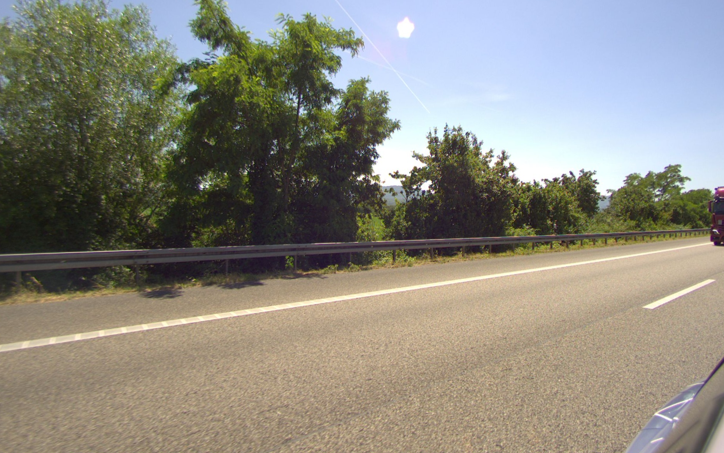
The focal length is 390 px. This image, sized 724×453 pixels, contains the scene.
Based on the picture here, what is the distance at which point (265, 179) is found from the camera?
12833 millimetres

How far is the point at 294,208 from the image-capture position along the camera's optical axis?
46.2 feet

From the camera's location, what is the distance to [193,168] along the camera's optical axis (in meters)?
12.0

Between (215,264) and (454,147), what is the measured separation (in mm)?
12950

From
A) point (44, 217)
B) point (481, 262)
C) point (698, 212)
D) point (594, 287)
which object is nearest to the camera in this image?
point (594, 287)

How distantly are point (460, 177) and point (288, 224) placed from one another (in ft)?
34.1

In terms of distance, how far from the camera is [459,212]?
1953 centimetres

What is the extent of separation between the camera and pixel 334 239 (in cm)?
1403

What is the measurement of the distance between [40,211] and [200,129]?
180 inches

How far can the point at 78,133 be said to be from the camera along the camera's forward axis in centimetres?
991

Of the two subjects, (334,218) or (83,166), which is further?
(334,218)

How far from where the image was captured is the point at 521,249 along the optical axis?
19.4m

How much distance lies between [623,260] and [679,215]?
46843 millimetres

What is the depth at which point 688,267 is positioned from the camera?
1288cm

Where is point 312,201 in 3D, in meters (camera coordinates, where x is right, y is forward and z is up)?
(-1.81, 14.10, 0.87)

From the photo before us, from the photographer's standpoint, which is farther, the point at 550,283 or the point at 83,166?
the point at 83,166

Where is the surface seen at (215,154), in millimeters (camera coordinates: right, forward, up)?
(-4588, 12011, 2163)

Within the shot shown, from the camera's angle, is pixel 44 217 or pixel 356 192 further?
pixel 356 192

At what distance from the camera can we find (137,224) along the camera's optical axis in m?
12.9

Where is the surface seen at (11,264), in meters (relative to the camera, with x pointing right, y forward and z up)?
(-6.38, 6.94, -0.66)

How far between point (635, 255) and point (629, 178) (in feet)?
171

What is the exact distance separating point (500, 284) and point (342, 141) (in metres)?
7.89

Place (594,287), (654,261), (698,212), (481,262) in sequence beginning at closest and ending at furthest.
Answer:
(594,287)
(481,262)
(654,261)
(698,212)
